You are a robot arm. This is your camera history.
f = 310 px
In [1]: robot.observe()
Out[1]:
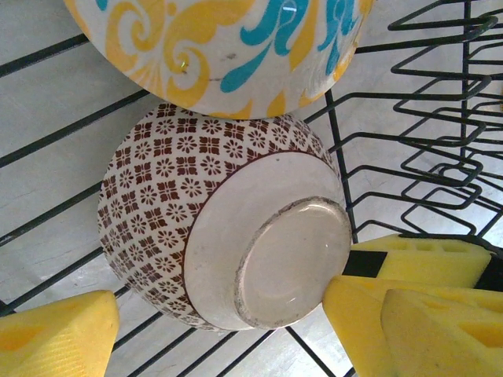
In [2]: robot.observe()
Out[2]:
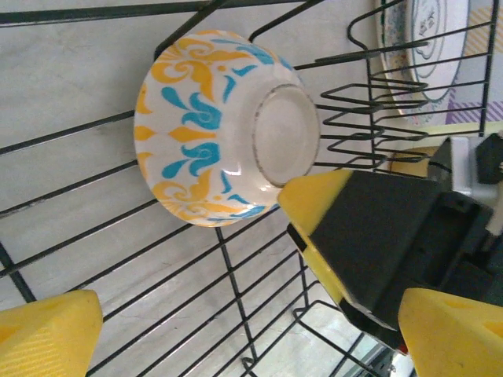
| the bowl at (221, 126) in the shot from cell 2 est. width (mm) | 98 |
